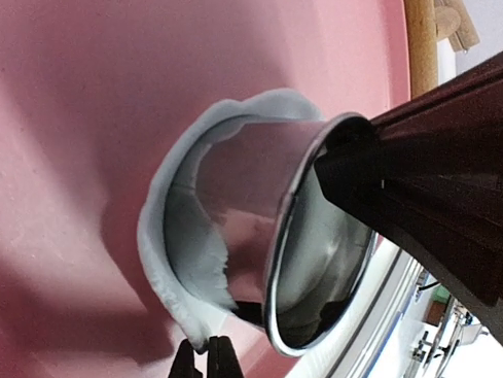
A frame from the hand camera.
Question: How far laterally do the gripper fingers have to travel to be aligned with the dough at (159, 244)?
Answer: 1.2 centimetres left

